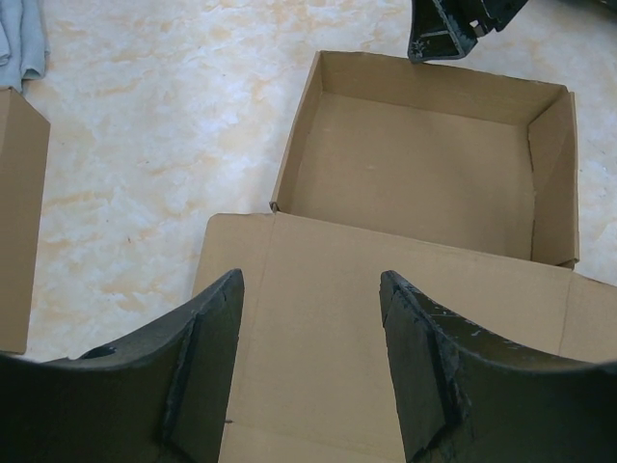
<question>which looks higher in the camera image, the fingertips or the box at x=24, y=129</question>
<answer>the box at x=24, y=129</answer>
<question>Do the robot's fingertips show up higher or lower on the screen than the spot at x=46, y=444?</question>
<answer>higher</answer>
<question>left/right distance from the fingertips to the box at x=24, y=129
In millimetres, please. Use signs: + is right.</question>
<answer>-306</answer>
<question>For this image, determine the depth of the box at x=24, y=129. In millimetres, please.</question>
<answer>389</answer>
